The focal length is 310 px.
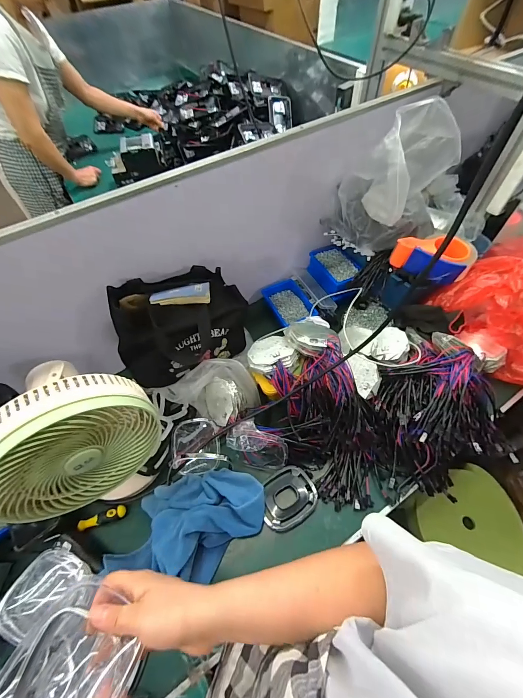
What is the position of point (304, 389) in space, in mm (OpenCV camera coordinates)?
(86, 81, 612)

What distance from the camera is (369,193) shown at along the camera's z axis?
0.65 meters

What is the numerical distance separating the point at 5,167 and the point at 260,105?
988 mm

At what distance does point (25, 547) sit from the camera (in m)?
0.55

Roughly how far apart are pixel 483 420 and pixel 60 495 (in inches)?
29.75

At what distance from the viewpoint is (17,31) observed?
3.025 ft

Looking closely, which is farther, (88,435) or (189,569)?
(189,569)

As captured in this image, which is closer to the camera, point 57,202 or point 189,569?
point 189,569

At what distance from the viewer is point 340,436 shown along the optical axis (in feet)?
1.95

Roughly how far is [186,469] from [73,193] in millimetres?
1224

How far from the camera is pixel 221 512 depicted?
0.55 m

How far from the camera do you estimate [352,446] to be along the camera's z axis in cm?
59.7

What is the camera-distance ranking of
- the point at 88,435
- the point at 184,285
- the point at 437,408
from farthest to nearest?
the point at 184,285 > the point at 437,408 > the point at 88,435

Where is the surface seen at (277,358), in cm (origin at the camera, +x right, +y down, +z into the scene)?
(3.1, 1.8, 61.0)

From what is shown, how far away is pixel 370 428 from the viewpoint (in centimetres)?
60.1

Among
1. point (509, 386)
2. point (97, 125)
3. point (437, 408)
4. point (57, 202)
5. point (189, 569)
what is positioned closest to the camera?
point (189, 569)

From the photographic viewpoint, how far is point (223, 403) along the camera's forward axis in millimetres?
627

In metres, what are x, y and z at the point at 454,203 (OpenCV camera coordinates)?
(0.512, -0.387, 0.817)

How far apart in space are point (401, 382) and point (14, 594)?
30.33 inches

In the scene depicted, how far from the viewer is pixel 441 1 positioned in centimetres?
66.1

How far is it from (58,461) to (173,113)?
4.303 ft

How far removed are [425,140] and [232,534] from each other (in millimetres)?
896

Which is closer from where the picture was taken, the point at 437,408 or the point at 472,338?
the point at 437,408
